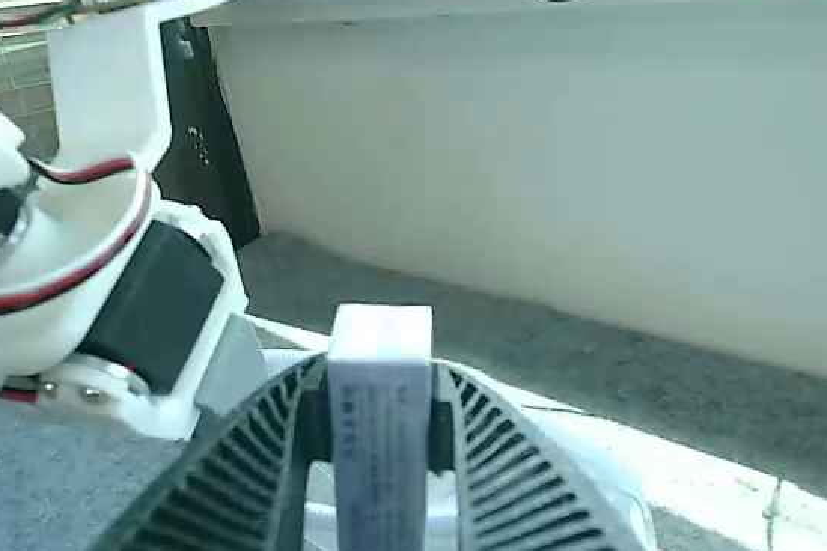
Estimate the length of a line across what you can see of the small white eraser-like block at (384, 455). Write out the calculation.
Physical span ≈ 1.7 cm
Edge pixels: (333, 455), (427, 455)
Apparent span = 427 - 333 = 94 px
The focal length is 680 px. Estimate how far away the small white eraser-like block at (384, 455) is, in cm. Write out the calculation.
Distance from the camera = focal length × physical span / apparent span = 680 × 1.7 / 94 = 12.3 cm
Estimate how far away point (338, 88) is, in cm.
61.8
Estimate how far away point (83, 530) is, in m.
0.42
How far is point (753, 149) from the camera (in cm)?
41.1
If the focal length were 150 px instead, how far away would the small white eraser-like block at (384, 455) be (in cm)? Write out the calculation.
Distance from the camera = focal length × physical span / apparent span = 150 × 1.7 / 94 = 2.7 cm
